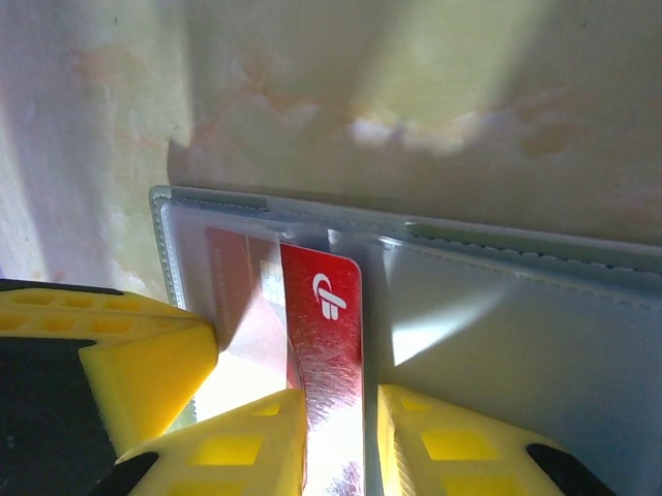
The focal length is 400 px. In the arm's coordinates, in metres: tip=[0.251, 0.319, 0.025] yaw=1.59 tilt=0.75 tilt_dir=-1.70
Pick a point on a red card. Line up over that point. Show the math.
Red card: pixel (323, 300)
Spot straight below the gripper: (349, 400)
Error right in the image ≈ -0.006 m
Error up in the image ≈ 0.025 m
Image right, in the arm's axes = (cos(yaw), sin(yaw)) = (cos(1.59), sin(1.59)) = (-0.019, 1.000)
Image up, in the arm's axes = (-sin(yaw), cos(yaw)) = (-1.000, -0.019)
Move = error right * image right + error up * image up = -0.006 * (-0.019, 1.000) + 0.025 * (-1.000, -0.019) = (-0.025, -0.006) m
Target = tip + move = (0.251, 0.319) + (-0.025, -0.006) = (0.226, 0.313) m
Length of the move = sqrt((-0.025)^2 + (-0.006)^2) = 0.026 m
Lined up to begin with (within 0.02 m)? 0.026 >= 0.02, so no
